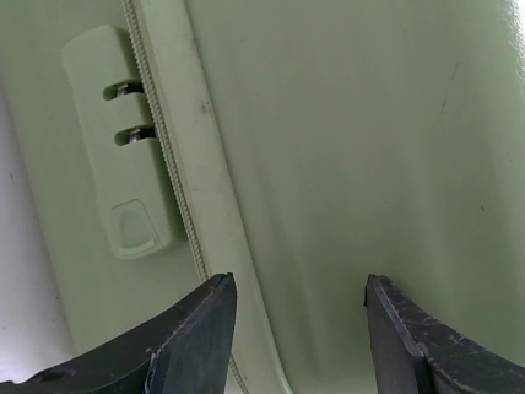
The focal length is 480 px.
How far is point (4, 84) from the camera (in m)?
0.211
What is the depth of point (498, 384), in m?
0.068
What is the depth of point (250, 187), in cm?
15.8
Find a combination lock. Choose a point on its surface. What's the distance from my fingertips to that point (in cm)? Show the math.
Where the fingertips would meet: pixel (301, 283), depth: about 14.9 cm
Combination lock: pixel (128, 150), depth: about 16.3 cm
Ahead = object depth - fingertip depth = 16.3 - 14.9 = 1.4 cm
Right of the fingertips: about -6.0 cm
Down from the fingertips: about -4.4 cm
Total distance = sqrt(ahead^2 + right^2 + down^2) = sqrt(1.4^2 + (-6.0)^2 + (-4.4)^2) = 7.6 cm
